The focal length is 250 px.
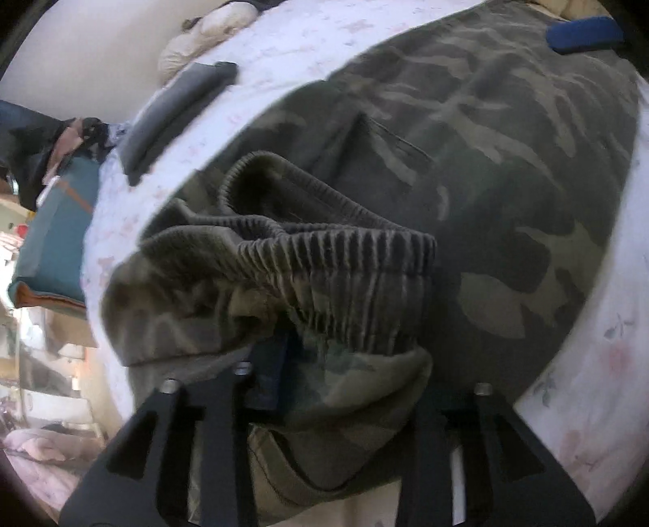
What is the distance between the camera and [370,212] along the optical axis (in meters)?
0.14

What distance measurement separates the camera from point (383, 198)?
141 mm

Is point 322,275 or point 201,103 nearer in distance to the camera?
point 322,275

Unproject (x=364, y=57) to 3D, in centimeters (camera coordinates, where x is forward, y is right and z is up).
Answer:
(18.1, 3.8, 19.6)

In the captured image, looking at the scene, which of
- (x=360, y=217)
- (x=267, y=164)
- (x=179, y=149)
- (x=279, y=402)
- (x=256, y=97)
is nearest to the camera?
(x=279, y=402)

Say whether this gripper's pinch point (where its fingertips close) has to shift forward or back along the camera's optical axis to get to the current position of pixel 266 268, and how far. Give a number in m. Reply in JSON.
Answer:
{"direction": "back", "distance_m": 0.040}

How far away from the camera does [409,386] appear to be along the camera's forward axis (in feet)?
0.24

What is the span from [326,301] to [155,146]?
43.9 centimetres

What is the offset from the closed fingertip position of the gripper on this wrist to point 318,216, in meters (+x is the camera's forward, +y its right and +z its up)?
(0.007, -0.003, 0.059)

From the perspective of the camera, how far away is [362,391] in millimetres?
71

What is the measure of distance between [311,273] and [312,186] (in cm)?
7.9

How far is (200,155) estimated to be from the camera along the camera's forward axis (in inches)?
10.72

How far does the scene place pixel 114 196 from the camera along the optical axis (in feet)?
1.28

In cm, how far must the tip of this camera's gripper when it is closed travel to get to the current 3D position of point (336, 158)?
10.8

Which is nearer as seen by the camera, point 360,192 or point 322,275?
point 322,275

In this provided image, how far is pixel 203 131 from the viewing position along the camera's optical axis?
0.975ft

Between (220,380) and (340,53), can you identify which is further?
(340,53)

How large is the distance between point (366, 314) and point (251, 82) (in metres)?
0.38

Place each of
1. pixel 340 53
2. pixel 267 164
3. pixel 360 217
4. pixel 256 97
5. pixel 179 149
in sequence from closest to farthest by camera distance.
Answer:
pixel 360 217 → pixel 267 164 → pixel 340 53 → pixel 256 97 → pixel 179 149

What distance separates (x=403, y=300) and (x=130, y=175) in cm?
48.7

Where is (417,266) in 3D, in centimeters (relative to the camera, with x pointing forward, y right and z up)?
(7.8, 3.0, -0.2)

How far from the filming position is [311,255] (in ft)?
0.27

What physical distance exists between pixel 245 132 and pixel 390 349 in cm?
19.3

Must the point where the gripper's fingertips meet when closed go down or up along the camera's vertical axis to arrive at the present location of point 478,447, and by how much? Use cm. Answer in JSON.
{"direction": "down", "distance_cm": 1.7}

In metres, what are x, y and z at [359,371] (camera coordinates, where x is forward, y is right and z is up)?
(0.073, 0.011, -0.035)

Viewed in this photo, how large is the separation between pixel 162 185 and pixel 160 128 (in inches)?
4.91

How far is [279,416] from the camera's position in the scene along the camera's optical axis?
0.07 m
